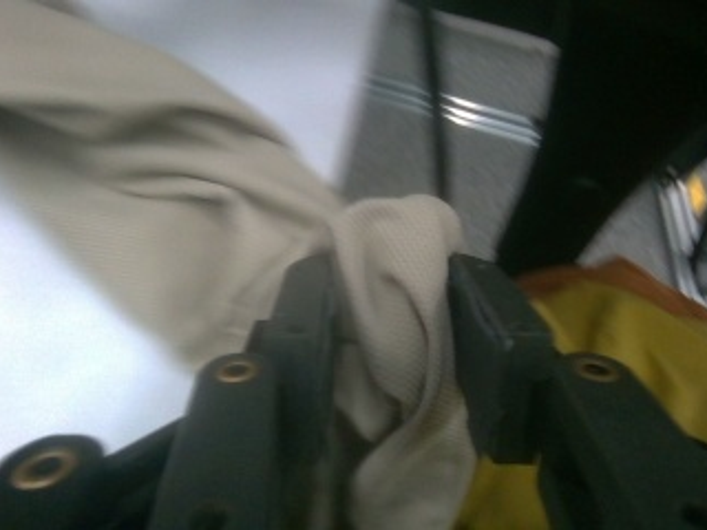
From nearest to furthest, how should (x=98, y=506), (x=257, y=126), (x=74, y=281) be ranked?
(x=98, y=506), (x=74, y=281), (x=257, y=126)

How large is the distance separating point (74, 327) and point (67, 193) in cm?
4.7

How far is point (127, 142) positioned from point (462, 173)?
30.89 inches

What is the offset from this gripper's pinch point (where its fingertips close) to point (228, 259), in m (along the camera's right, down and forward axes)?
(-0.040, -0.009, 0.012)

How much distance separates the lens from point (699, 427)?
0.654 feet

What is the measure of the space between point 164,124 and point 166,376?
7.6cm

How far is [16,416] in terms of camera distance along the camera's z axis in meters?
0.093

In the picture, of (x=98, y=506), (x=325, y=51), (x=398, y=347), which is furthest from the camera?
(x=325, y=51)

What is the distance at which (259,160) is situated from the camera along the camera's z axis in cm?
13.8

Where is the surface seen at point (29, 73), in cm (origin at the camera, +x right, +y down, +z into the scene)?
(-9.1, -5.4, 13.1)

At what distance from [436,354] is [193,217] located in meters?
0.080

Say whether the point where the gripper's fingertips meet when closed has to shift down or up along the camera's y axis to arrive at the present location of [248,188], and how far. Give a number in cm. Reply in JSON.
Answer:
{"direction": "up", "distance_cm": 2.8}

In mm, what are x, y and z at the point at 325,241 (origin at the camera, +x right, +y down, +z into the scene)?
(-6, -5, 109)

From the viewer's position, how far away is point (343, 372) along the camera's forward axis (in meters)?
0.099

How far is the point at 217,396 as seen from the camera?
64mm

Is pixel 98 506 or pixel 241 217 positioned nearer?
pixel 98 506

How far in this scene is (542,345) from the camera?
74mm

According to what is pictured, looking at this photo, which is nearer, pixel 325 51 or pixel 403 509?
pixel 403 509

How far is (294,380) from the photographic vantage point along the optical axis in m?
0.074

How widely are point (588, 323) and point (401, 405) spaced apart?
17.6 cm

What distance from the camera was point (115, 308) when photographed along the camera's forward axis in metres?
0.113

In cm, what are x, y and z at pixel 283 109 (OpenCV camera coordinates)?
(-2.4, -5.4, 16.6)

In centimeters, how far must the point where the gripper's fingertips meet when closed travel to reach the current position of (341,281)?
1.8

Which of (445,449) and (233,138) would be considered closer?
(445,449)

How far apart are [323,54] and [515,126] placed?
86.2cm

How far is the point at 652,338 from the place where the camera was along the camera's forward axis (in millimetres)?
222

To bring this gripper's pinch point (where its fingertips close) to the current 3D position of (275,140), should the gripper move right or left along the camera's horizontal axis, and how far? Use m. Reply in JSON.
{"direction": "left", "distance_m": 0.031}
